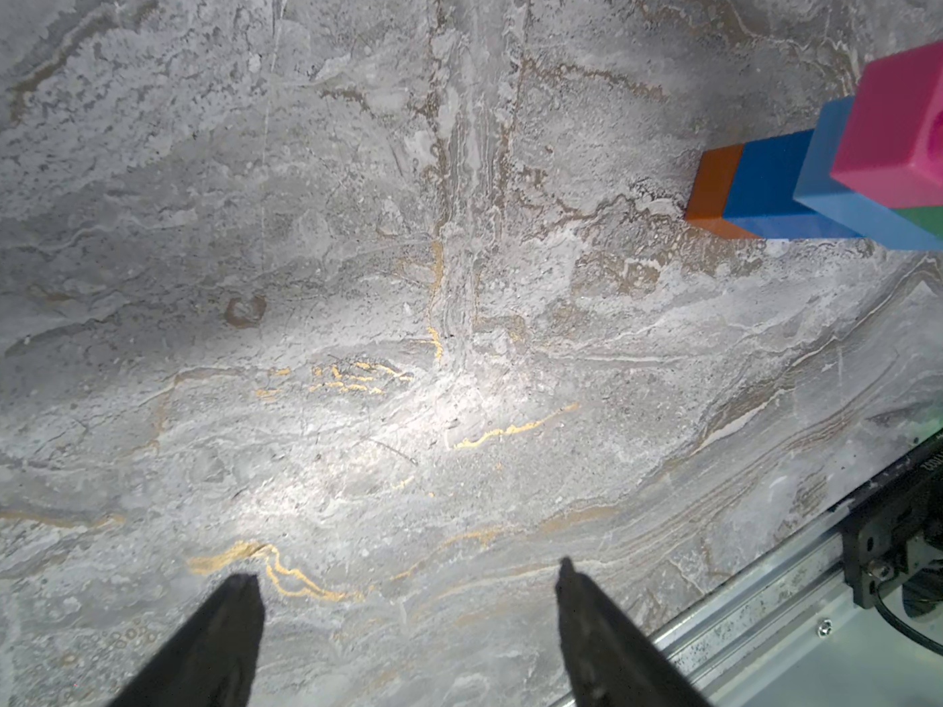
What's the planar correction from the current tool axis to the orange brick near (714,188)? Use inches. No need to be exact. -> Right 5 inches; up 2 inches
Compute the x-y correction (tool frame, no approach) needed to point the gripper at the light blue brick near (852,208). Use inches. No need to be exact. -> Right 6 inches; up 2 inches
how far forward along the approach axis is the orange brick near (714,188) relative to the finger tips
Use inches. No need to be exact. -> 6 inches
